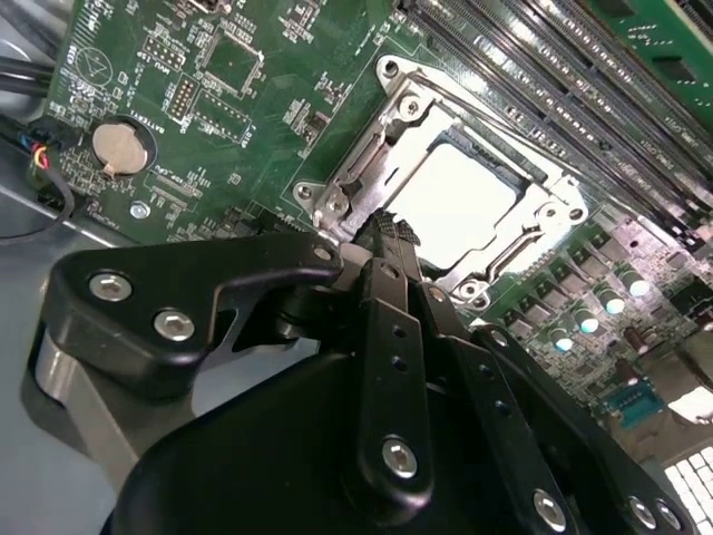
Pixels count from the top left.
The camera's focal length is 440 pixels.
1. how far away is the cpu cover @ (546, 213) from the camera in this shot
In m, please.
~0.171m.
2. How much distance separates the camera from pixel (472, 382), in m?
~0.087m.
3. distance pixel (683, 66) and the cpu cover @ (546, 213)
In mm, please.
~62mm.
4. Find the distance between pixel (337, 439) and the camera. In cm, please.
~6.9cm.
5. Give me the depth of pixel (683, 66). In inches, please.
~5.0in.
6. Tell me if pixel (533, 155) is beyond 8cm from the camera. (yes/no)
Yes.
